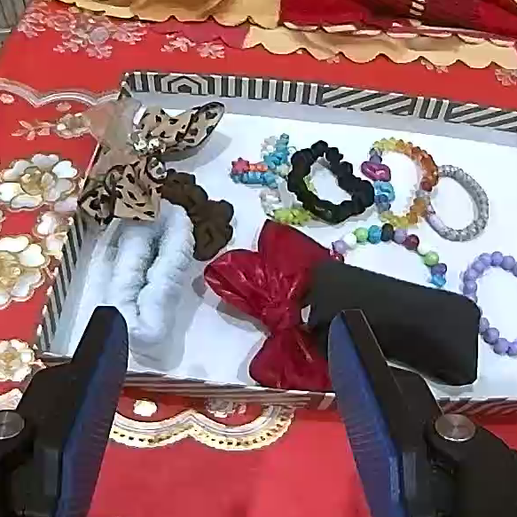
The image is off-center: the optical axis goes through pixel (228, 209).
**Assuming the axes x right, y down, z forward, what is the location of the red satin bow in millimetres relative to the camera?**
(22, 49, 309)

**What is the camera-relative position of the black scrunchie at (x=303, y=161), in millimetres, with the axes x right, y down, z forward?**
(53, -23, 369)

